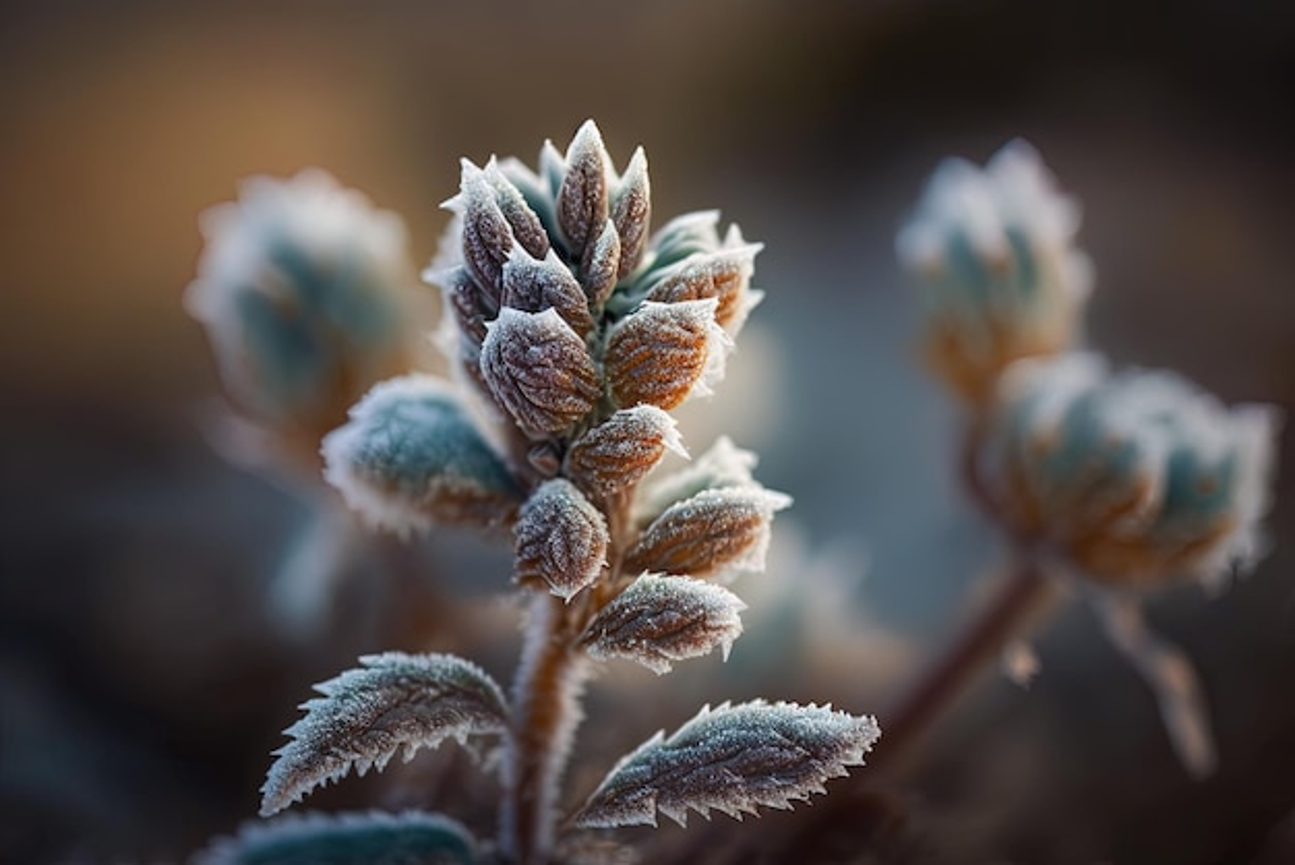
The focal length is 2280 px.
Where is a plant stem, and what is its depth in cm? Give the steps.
Position in the image: (962, 661)
Opposite edges: (871, 764), (1041, 574)
Size in the image = √((1041 − 871)² + (764 − 574)²) = 255 px
True size ≈ 2.0 cm
Depth = focal length × true size / size in the image = 2280 × 2.0 / 255 = 17.9 cm
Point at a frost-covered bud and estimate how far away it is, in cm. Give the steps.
Position in the image: (1130, 470)
Opposite edges: (994, 425), (1265, 514)
Size in the image = √((1265 − 994)² + (514 − 425)²) = 285 px
True size ≈ 2.1 cm
Depth = focal length × true size / size in the image = 2280 × 2.1 / 285 = 16.8 cm
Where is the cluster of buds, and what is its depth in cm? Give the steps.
Position in the image: (303, 305)
Opposite edges: (300, 172), (307, 464)
Size in the image = √((307 − 300)² + (464 − 172)²) = 292 px
True size ≈ 2.2 cm
Depth = focal length × true size / size in the image = 2280 × 2.2 / 292 = 17.2 cm
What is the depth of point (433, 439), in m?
0.135
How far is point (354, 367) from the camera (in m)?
0.174
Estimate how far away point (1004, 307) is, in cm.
18.2
